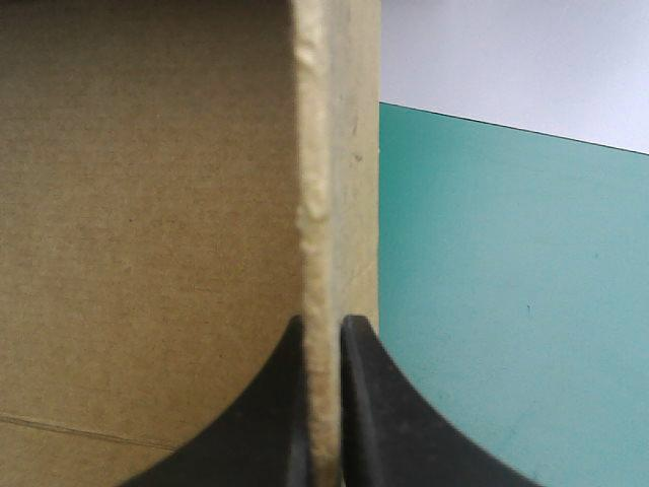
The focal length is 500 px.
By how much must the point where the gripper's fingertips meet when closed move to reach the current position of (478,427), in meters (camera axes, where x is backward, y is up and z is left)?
(-0.311, -0.146, -0.131)

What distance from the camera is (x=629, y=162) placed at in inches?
21.18

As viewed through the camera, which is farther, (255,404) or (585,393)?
(585,393)

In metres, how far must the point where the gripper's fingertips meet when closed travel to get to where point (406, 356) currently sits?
0.38

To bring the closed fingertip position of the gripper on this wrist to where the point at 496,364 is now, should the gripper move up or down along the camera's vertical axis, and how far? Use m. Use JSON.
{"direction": "down", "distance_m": 0.099}

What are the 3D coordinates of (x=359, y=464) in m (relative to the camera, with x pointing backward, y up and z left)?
(-0.073, -0.035, -0.005)

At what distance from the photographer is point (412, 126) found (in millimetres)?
627

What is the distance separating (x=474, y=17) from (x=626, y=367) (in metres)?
0.46

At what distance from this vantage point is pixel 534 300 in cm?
48.1

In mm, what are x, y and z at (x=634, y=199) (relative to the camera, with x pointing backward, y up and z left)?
(-514, 21, -316)

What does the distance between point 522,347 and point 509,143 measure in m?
0.24

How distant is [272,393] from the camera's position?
83 mm

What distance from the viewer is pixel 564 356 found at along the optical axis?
1.474 ft

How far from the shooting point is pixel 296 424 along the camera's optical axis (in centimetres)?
7.5

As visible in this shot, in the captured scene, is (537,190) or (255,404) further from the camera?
(537,190)

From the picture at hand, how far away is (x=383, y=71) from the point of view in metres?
0.69

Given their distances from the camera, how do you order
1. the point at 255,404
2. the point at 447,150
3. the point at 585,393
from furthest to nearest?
the point at 447,150 → the point at 585,393 → the point at 255,404

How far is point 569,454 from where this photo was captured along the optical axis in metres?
0.41

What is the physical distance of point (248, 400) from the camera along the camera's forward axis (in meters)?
0.08

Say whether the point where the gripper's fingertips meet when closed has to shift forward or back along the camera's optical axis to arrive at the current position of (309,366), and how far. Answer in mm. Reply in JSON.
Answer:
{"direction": "back", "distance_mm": 28}

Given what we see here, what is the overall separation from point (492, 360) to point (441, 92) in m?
0.35

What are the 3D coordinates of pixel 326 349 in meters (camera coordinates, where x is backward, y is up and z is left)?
(-0.099, -0.025, 0.000)

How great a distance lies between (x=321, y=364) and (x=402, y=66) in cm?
64.5

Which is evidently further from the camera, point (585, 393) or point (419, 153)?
point (419, 153)

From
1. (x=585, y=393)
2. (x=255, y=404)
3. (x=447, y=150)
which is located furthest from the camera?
(x=447, y=150)

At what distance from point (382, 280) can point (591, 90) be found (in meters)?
0.33
